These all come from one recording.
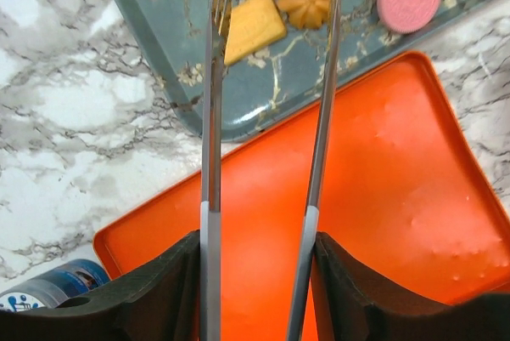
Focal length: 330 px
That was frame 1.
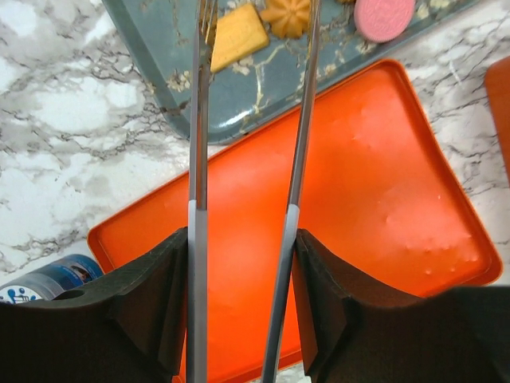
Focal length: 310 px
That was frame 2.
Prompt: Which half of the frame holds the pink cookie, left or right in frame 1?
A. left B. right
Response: B. right

